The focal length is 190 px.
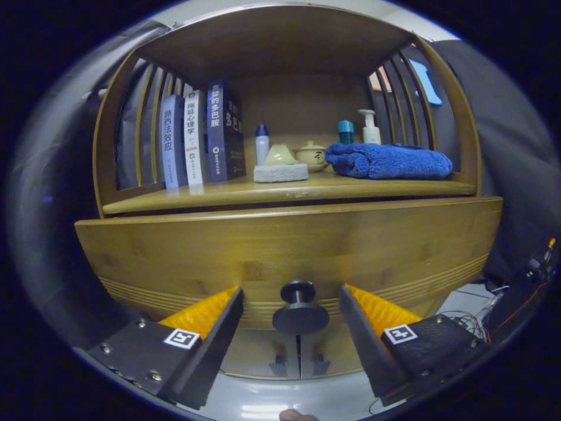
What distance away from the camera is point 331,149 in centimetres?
33.8

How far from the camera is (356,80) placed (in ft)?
1.420

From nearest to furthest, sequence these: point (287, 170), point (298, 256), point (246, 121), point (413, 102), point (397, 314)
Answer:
1. point (397, 314)
2. point (298, 256)
3. point (287, 170)
4. point (413, 102)
5. point (246, 121)

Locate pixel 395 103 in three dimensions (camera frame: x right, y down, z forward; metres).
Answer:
(0.272, -0.302, 0.329)

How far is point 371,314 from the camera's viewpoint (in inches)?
3.48

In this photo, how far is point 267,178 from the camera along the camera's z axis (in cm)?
23.8

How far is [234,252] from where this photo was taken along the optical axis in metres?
0.136

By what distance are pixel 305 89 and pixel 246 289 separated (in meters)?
0.584

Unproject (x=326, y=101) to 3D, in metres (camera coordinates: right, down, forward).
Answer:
(0.128, -0.367, 0.462)

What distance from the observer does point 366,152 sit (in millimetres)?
216

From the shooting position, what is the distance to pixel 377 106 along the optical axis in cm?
43.3

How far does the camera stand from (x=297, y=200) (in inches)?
6.59

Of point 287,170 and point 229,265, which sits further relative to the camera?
point 287,170

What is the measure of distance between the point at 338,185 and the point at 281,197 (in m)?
0.054

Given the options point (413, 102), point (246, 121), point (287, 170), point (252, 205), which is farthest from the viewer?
point (246, 121)

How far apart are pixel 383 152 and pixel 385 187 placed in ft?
0.249

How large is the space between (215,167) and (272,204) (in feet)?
0.799

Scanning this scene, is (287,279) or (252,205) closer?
(287,279)

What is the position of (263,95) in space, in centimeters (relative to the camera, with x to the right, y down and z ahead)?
(-5.3, -38.6, 46.3)

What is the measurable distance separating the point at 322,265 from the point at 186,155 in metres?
0.363

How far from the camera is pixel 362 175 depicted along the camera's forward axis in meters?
0.229

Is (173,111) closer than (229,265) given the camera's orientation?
No

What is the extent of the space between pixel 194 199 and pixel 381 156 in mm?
220
